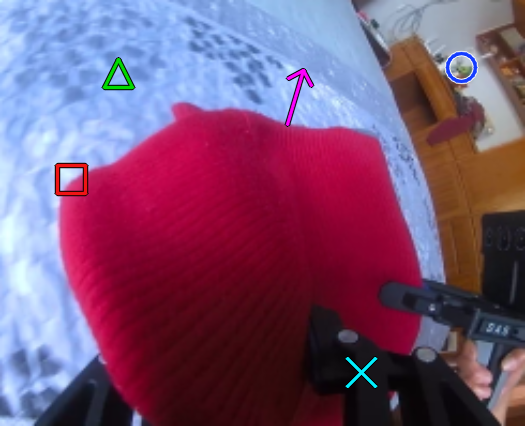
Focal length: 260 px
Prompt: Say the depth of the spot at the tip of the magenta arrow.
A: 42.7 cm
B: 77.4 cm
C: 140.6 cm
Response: A

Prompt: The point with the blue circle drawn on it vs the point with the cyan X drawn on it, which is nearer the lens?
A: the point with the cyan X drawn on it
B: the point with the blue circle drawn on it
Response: A

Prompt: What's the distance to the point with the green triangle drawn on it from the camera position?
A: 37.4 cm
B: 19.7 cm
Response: B

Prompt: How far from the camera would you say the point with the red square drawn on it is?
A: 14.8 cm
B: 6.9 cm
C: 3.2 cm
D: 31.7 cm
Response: A

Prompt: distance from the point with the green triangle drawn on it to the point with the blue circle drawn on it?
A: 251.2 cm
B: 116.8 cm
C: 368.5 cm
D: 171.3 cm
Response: A

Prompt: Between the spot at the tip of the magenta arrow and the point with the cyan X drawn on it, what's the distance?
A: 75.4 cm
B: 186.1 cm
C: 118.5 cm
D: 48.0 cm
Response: D

